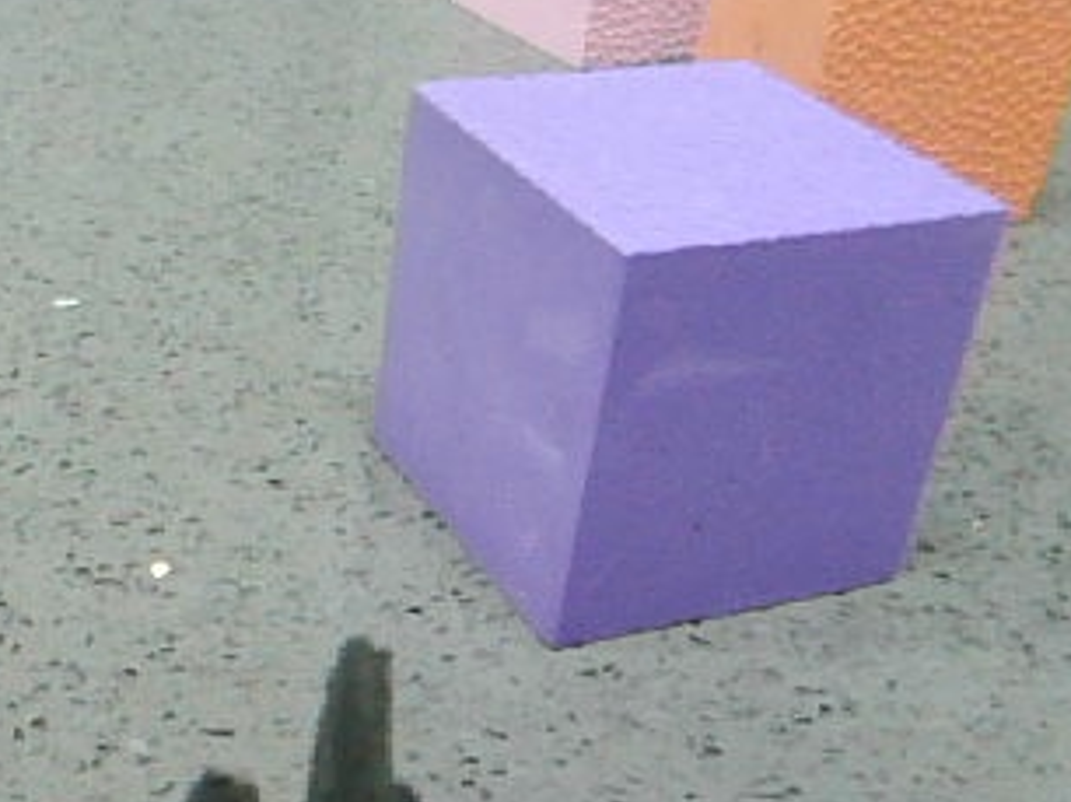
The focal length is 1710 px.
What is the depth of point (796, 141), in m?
0.242
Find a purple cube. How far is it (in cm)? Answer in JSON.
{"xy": [670, 330], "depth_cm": 21.3}
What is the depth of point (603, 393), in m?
0.214
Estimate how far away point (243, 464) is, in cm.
27.0
